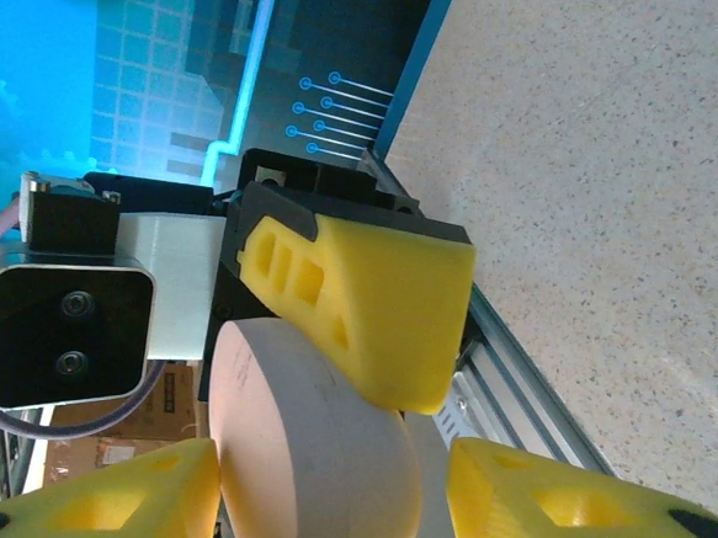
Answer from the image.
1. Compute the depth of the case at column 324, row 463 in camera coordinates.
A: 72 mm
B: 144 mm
A
